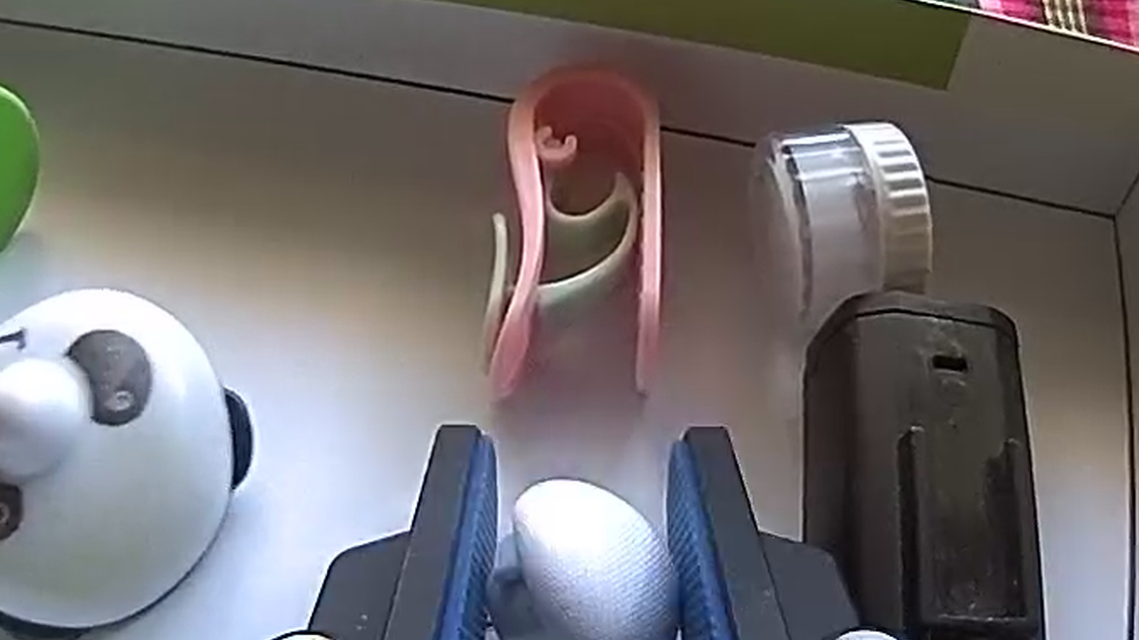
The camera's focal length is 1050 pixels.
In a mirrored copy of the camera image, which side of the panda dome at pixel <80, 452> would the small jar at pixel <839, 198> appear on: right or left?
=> left
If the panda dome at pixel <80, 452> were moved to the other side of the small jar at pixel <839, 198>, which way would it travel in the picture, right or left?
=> right
